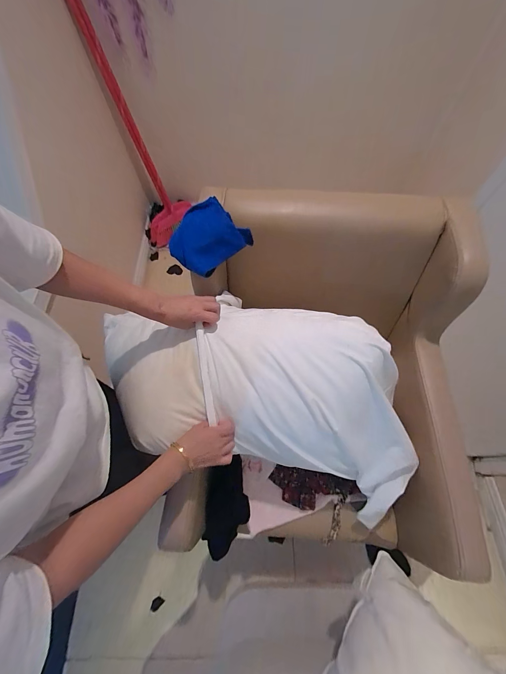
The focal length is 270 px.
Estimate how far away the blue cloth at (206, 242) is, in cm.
58.4
